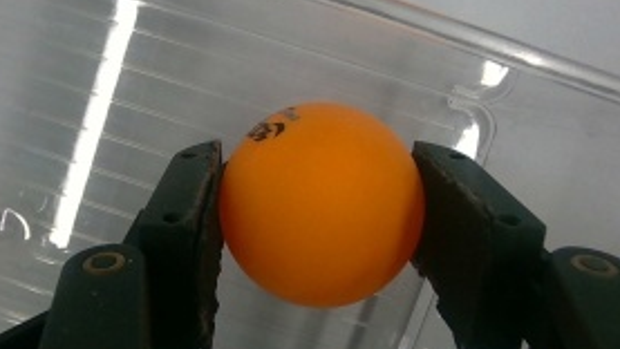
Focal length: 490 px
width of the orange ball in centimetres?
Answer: 3.6 cm
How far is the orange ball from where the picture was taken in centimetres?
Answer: 7.4 cm
